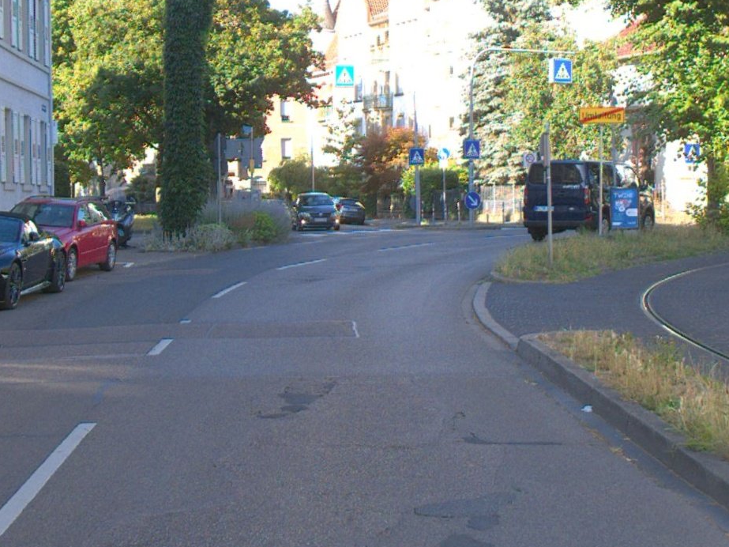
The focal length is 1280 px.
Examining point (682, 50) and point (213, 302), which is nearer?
point (213, 302)

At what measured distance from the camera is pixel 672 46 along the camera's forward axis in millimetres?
31584

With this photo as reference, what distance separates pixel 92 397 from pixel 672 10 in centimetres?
2386

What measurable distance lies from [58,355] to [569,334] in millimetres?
5198

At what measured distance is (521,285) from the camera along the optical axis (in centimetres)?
1991

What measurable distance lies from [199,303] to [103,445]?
9.99 metres

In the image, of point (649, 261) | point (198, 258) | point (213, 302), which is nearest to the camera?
point (213, 302)

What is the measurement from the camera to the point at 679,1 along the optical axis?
30.6 meters

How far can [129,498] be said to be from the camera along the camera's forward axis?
22.4 feet

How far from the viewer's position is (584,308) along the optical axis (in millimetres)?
16684

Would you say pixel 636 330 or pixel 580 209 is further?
pixel 580 209

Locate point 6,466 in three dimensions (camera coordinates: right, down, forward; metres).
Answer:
(-2.17, 1.12, 7.78)

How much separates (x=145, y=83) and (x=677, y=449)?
48223 mm

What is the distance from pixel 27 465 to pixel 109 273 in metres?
18.7

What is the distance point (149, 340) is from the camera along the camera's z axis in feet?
45.6

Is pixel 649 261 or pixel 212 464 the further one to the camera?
pixel 649 261

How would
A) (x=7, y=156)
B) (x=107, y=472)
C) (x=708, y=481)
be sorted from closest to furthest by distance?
(x=708, y=481)
(x=107, y=472)
(x=7, y=156)

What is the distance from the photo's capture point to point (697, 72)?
1232 inches

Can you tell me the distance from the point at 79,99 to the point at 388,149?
23.1 meters

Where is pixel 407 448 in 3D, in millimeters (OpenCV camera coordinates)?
(267, 1043, 8100)

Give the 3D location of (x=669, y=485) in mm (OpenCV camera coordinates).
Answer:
(1669, 1104, 7110)

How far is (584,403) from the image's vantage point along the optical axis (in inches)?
386

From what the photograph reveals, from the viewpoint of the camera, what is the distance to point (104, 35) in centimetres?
5501
